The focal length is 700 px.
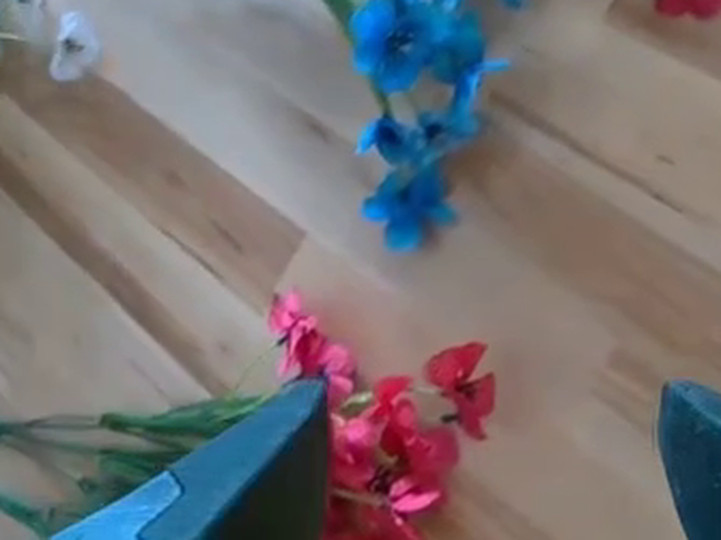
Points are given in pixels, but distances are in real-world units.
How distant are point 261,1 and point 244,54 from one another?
27 millimetres

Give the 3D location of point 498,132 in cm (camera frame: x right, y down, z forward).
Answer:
(5.6, -5.5, 27.6)

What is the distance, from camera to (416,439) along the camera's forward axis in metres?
0.26

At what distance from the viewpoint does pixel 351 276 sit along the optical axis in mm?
301

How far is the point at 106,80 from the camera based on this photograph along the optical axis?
390 mm

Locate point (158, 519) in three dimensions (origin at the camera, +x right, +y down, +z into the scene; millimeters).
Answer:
(-18, 23, 65)

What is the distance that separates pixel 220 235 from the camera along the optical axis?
340 millimetres

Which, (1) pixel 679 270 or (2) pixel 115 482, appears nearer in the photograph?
(1) pixel 679 270

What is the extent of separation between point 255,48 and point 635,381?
232 millimetres

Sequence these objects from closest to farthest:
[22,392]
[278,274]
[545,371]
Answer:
[545,371] → [278,274] → [22,392]

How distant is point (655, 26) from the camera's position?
25.0 cm

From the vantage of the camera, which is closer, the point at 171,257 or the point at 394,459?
the point at 394,459

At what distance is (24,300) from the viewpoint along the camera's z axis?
40.2cm

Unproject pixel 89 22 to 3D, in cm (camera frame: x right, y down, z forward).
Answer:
(-14.6, -13.5, 40.3)

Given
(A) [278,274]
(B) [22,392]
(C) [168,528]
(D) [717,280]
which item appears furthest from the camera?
(B) [22,392]

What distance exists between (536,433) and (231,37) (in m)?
0.24

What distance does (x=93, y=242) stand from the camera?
0.38 metres

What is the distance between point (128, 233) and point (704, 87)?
277 millimetres

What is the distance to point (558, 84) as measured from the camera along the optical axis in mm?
266

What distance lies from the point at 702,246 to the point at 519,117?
8.7 cm

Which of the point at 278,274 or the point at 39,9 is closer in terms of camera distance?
the point at 278,274

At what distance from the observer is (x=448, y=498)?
10.54 inches

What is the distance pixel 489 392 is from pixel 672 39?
145 mm
